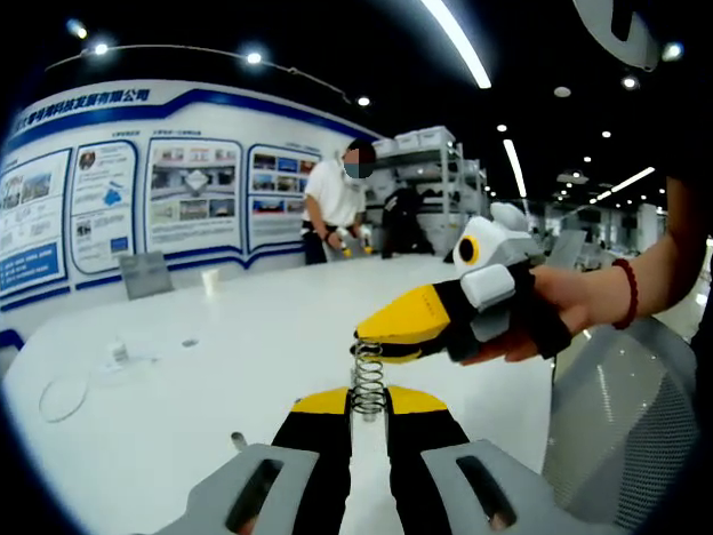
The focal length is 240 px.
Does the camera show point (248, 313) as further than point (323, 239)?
No

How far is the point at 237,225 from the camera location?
2.10 meters

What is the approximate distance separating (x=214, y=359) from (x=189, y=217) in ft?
6.27

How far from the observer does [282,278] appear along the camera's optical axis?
107.4 centimetres

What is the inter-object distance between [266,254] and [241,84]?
1.90m

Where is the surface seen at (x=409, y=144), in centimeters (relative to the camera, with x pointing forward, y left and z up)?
(238.4, -57.8, 135.9)

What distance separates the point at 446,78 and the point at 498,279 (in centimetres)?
331.7

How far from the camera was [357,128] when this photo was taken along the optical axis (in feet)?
10.19

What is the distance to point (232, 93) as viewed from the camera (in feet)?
5.68

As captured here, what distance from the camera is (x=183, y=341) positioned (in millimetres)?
418

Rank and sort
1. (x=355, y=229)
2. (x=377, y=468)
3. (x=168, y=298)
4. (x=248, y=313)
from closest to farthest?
1. (x=377, y=468)
2. (x=248, y=313)
3. (x=168, y=298)
4. (x=355, y=229)

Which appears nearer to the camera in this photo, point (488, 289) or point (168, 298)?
point (488, 289)

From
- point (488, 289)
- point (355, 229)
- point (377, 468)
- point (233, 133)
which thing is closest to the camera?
point (488, 289)

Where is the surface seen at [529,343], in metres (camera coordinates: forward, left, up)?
(0.159, -0.146, -0.064)

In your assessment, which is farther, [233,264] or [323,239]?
[233,264]

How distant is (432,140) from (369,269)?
1.77 m

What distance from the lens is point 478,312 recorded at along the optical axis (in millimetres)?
126

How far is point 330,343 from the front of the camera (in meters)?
0.45

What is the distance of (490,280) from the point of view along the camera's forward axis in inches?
4.92

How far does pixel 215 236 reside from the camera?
6.400 ft

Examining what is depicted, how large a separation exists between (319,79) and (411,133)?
1.31 metres

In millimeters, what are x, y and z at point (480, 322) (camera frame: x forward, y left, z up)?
(128, -74, -33)

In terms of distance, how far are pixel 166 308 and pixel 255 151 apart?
2006mm
